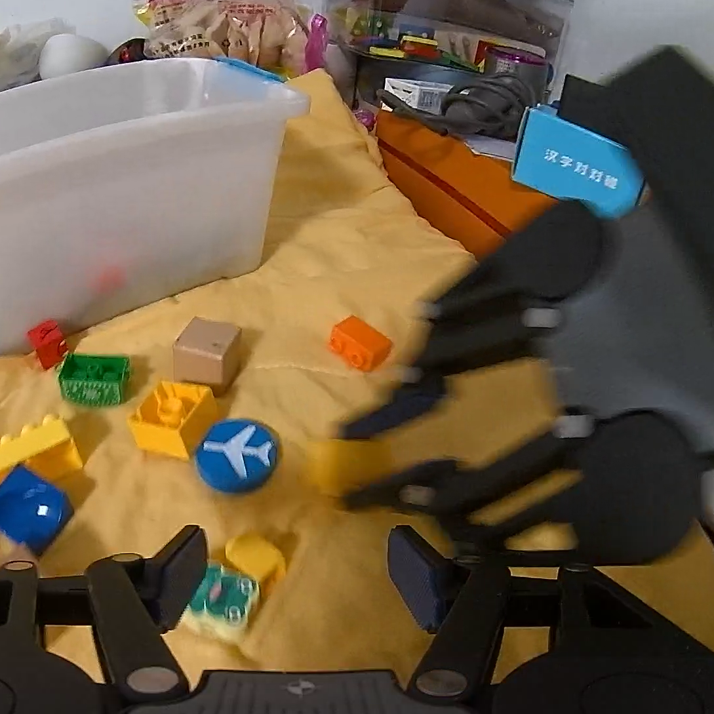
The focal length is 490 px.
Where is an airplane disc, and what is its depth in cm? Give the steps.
Pixel: (236, 456)
Opposite edges: (193, 456), (277, 456)
Apparent size = 277 - 193 = 84 px
Actual size ≈ 4.0 cm
Distance = focal length * actual size / apparent size = 490 * 4.0 / 84 = 23.3 cm
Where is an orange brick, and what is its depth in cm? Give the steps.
Pixel: (360, 341)
Opposite edges: (332, 327), (383, 362)
Apparent size = sqrt((383 - 332)^2 + (362 - 327)^2) = 62 px
Actual size ≈ 3.7 cm
Distance = focal length * actual size / apparent size = 490 * 3.7 / 62 = 29.2 cm
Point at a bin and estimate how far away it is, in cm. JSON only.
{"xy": [87, 222], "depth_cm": 24.3}
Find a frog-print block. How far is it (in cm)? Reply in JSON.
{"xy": [225, 599], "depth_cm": 17.7}
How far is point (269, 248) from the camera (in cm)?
37.8
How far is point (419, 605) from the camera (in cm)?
10.5
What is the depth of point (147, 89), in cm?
32.8
